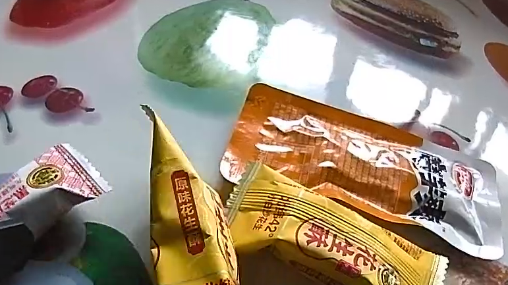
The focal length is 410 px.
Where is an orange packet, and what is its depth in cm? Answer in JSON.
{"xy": [362, 162], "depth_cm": 15.2}
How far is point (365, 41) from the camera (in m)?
0.211
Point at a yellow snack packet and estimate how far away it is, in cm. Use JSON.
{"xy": [380, 272], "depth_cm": 11.6}
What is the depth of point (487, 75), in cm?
20.1
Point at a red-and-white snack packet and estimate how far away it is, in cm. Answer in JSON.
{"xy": [58, 180], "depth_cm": 13.6}
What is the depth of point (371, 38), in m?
0.213
